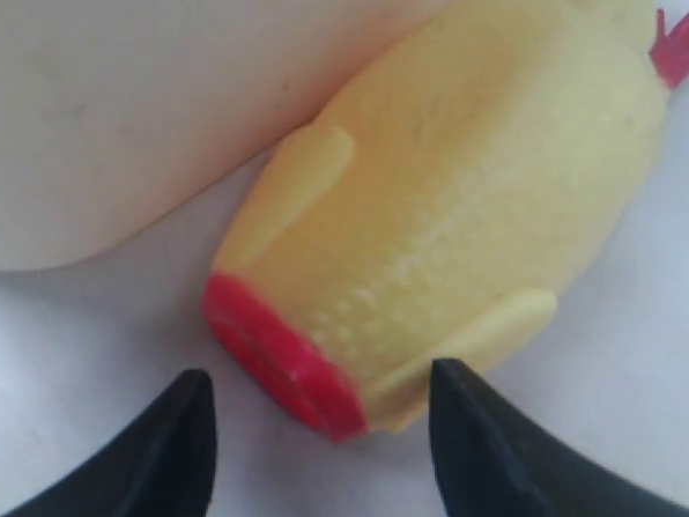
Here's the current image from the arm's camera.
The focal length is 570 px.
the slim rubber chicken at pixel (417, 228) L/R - Right.
